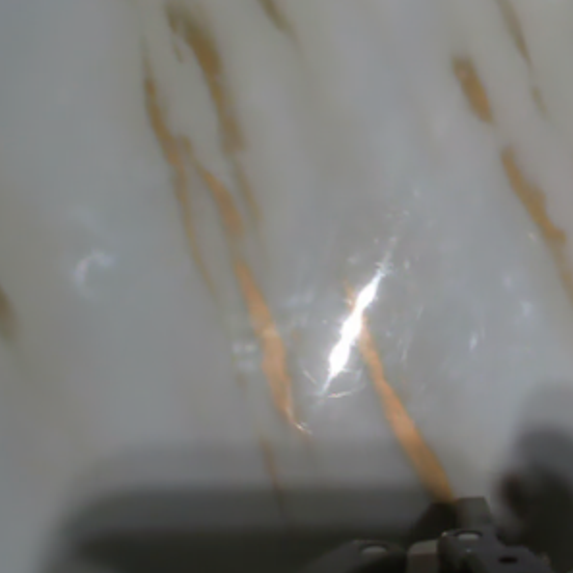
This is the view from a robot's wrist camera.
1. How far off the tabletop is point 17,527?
0 millimeters
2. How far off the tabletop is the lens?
226 millimeters
